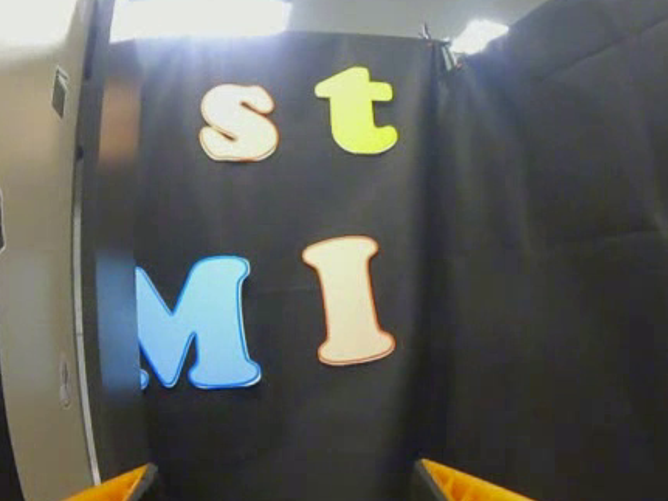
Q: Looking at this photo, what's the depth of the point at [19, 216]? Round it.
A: 25 centimeters
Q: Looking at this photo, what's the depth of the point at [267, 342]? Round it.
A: 96 centimeters
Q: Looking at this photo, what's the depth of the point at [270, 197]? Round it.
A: 105 centimeters
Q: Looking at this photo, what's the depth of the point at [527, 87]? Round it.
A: 95 centimeters
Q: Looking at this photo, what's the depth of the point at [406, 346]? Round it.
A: 101 centimeters
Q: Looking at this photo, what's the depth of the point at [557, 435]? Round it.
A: 76 centimeters
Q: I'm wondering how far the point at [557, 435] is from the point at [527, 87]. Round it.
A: 78 centimeters
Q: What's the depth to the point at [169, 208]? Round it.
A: 98 centimeters
